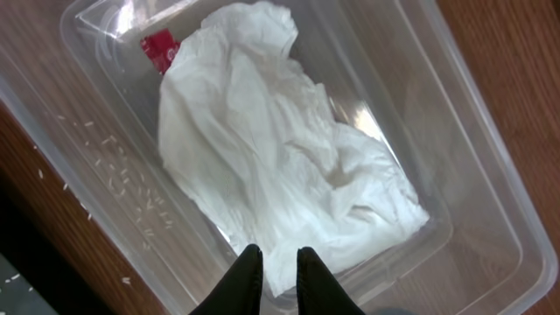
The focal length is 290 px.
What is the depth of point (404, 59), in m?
0.238
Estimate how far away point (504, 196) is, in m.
0.266
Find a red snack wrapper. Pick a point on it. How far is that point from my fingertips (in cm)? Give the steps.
Where the fingertips would meet: at (278, 259), depth ≈ 9.5 cm
Red snack wrapper: at (160, 46), depth ≈ 18.0 cm
Forward = object depth − fingertip depth = 18.0 − 9.5 = 8.5 cm
Right of the fingertips ≈ -7.6 cm
Down from the fingertips ≈ -10.5 cm
Straight-line distance = √(forward² + right² + down²) = √(8.5² + (-7.6)² + (-10.5)²) = 15.5 cm
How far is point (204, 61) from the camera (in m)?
0.181
